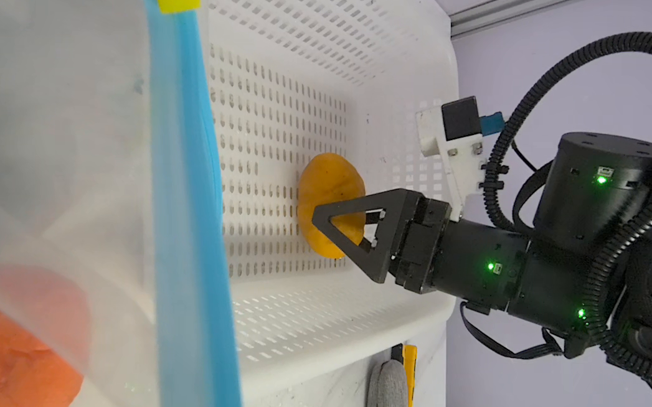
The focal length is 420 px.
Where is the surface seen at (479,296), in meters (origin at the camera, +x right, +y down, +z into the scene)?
(0.108, 0.064, 0.319)

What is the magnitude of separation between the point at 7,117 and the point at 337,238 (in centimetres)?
23.8

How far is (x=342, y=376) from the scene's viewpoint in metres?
0.466

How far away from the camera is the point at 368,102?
49.7 cm

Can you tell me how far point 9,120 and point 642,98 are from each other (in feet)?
2.586

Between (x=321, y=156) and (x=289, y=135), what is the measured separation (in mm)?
35

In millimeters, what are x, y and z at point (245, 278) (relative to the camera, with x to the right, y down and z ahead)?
(-70, 59, 343)

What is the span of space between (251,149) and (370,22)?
147 millimetres

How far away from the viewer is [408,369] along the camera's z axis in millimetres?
574

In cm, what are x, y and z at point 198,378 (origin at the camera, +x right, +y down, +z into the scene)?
(-2.5, 3.1, 7.6)

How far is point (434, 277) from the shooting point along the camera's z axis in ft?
1.081

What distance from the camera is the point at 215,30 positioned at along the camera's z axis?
323 mm

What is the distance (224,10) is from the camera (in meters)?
0.311

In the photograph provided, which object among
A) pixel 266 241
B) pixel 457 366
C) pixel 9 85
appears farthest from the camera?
pixel 457 366

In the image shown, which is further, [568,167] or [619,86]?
[619,86]

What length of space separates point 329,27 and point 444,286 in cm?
22.2

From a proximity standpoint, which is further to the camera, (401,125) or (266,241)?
(401,125)

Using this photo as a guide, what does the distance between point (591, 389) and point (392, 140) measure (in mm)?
503

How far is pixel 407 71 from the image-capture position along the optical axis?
0.481 meters

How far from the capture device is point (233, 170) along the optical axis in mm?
338

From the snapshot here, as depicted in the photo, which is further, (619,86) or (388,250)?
(619,86)

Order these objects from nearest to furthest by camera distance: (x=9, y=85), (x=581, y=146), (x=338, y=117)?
1. (x=9, y=85)
2. (x=581, y=146)
3. (x=338, y=117)

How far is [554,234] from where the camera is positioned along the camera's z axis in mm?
299
